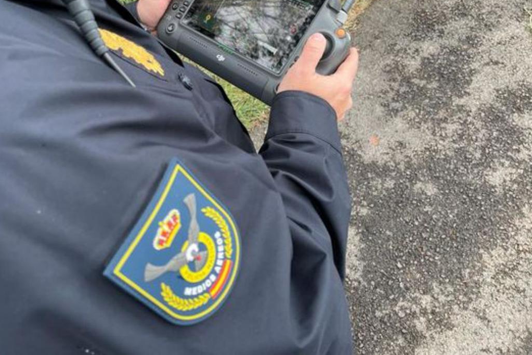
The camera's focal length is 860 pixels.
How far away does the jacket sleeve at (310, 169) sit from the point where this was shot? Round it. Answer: 83 cm.
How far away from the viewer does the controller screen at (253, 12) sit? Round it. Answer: 105 cm.
